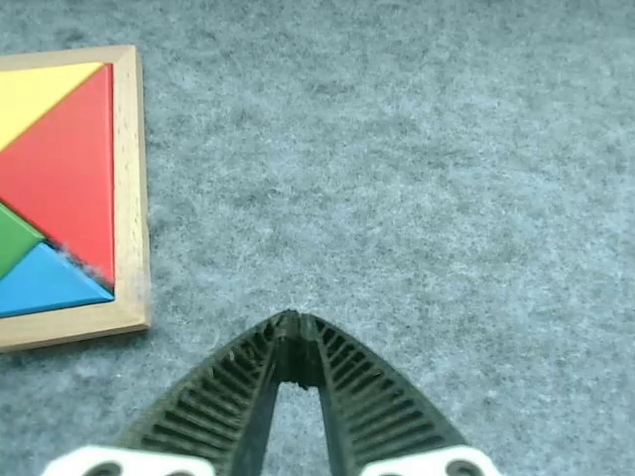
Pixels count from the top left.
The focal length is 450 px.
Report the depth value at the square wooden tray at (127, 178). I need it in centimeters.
16.7

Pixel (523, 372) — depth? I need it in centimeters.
15.7

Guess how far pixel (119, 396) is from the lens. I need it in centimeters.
14.6

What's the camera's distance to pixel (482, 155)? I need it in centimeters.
19.1

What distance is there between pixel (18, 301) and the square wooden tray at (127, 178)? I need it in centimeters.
5.4

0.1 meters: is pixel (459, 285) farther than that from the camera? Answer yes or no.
Yes

